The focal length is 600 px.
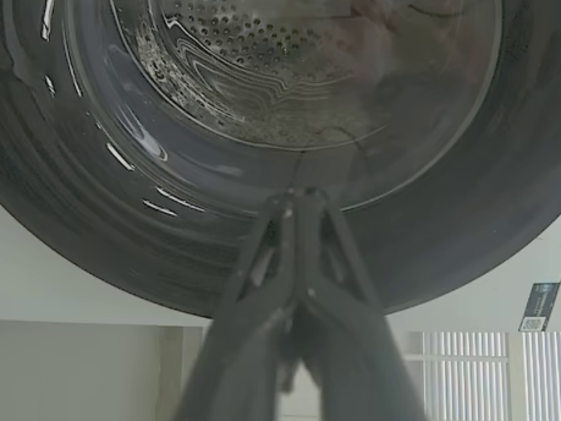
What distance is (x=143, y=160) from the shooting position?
0.498 meters

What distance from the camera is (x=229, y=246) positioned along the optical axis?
510 mm

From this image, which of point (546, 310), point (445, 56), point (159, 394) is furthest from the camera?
point (159, 394)

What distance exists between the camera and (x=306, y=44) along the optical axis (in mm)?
476

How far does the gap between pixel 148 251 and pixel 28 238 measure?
132 millimetres

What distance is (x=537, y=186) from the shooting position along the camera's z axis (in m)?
0.437

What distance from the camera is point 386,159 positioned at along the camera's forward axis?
497mm

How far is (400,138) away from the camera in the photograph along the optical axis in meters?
0.485

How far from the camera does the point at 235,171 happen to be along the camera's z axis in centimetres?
54.0

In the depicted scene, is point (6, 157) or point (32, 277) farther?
point (32, 277)

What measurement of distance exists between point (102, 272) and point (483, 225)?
1.035ft

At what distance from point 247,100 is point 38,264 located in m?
0.257

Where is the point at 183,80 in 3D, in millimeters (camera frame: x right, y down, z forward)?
(-82, -110, 507)

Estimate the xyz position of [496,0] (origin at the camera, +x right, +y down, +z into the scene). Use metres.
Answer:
(0.145, -0.142, 0.391)

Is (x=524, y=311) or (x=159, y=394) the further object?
(x=159, y=394)

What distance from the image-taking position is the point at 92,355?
4.261 ft

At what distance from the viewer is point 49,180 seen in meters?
0.474

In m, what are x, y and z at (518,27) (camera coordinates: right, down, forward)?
(0.160, -0.123, 0.391)

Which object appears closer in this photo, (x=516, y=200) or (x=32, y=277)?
(x=516, y=200)

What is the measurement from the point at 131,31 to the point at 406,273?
0.978 ft

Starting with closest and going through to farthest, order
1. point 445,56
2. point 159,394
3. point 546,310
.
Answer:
point 445,56 < point 546,310 < point 159,394

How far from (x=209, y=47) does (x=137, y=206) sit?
0.466 ft

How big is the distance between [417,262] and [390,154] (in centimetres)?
9.1
